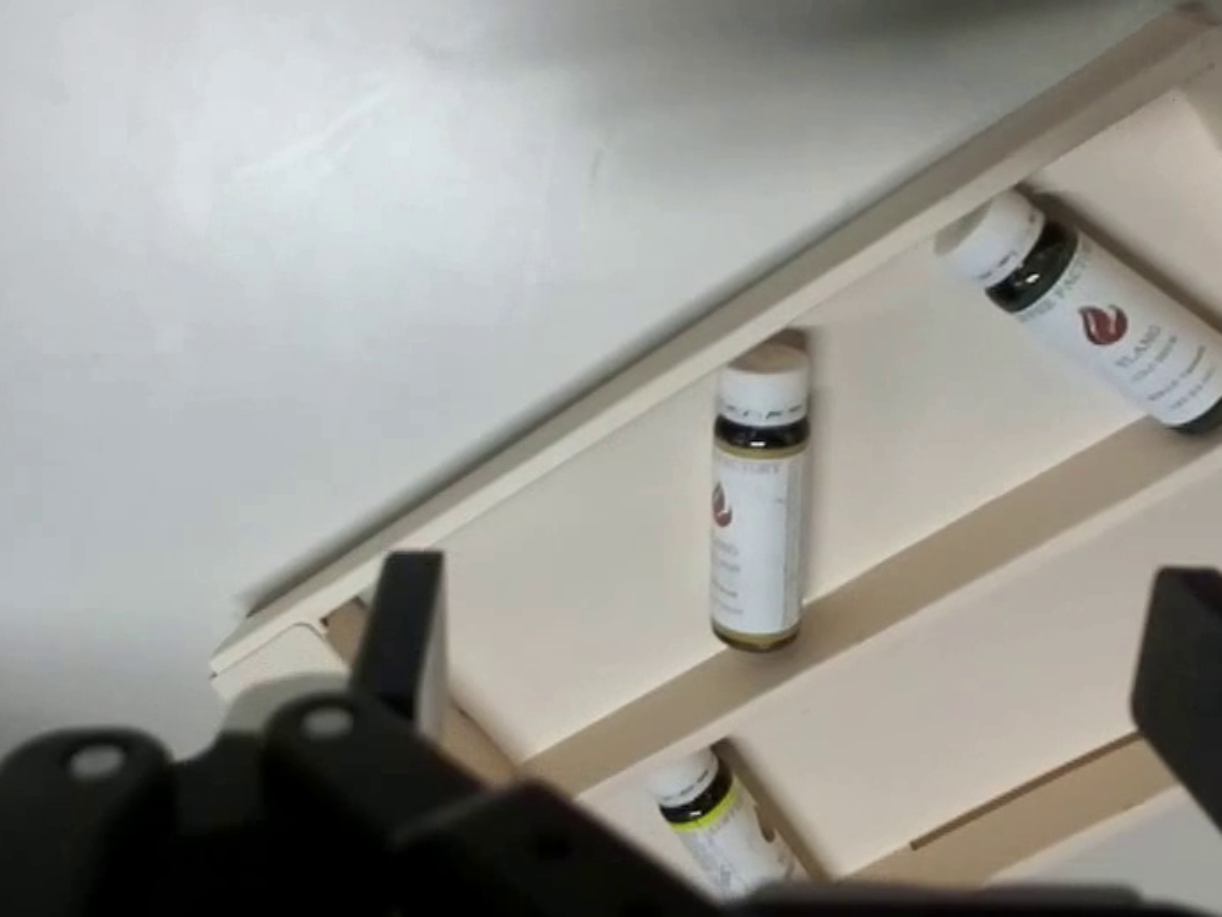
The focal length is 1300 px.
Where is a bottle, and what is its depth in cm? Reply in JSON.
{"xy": [1056, 281], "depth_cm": 28.9}
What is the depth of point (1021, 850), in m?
0.37
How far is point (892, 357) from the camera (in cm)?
32.2
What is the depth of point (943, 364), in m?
0.32
